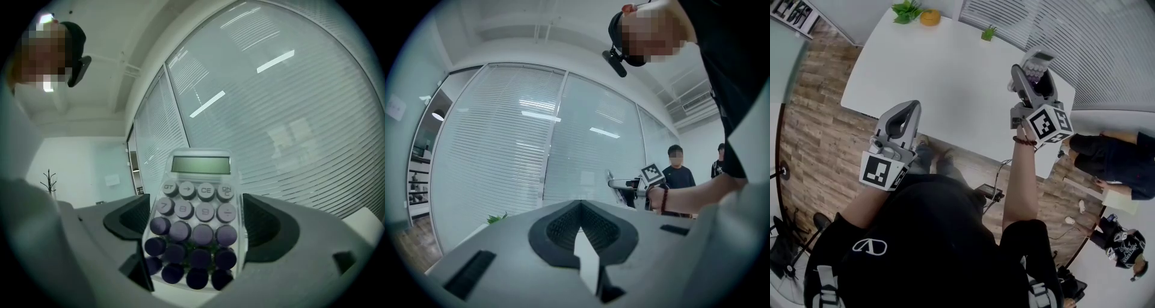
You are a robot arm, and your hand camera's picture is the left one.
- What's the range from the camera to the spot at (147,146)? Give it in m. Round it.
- Approximately 1.05 m
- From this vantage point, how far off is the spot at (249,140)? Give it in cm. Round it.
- Approximately 35 cm
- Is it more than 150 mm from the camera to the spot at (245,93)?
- Yes
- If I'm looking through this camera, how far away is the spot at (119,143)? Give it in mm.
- Approximately 1982 mm
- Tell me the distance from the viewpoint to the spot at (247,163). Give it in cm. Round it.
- Approximately 36 cm
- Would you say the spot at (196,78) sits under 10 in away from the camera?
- No
